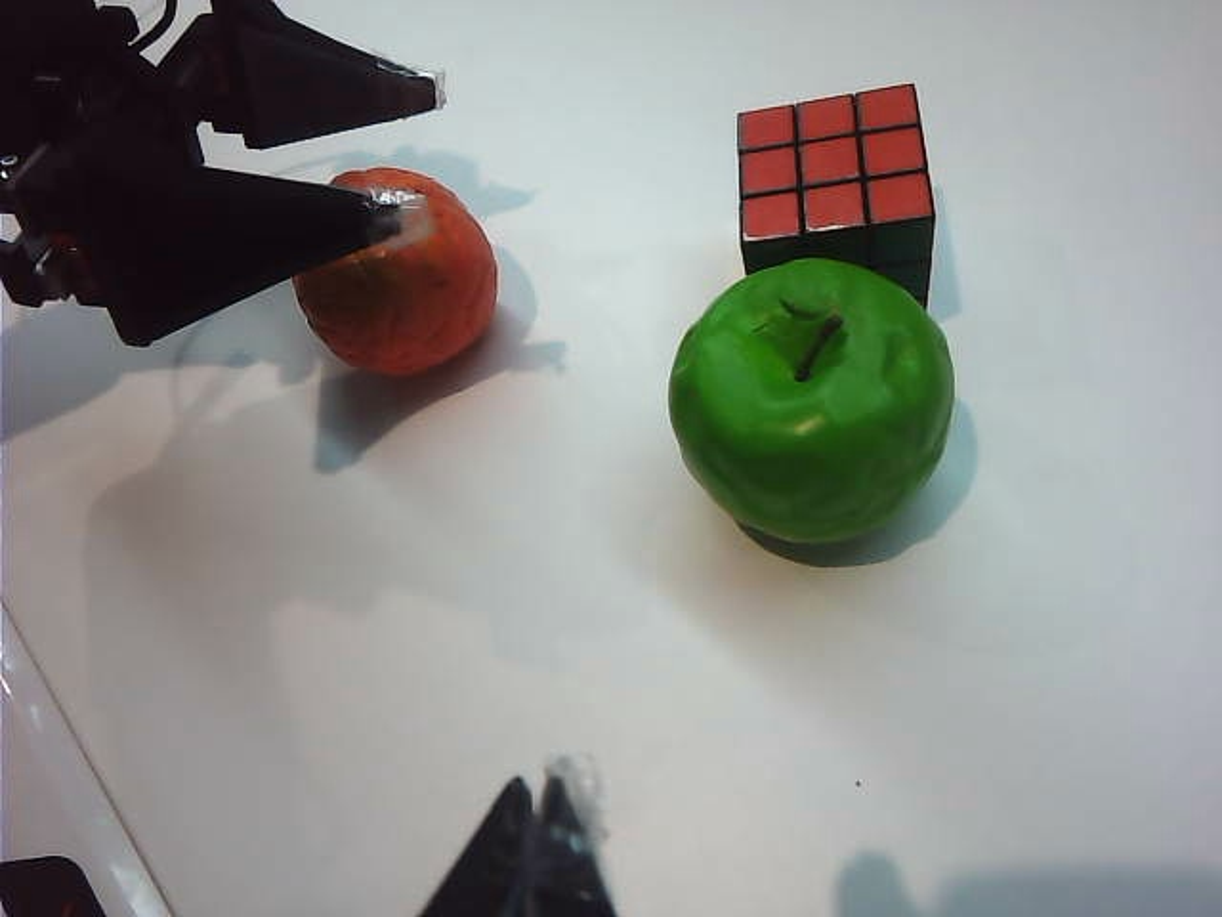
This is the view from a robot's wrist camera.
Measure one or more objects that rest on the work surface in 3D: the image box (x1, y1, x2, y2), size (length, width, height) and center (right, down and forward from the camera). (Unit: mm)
- green apple: [668, 258, 955, 544], [71, 70, 70], [60, -8, 255] mm

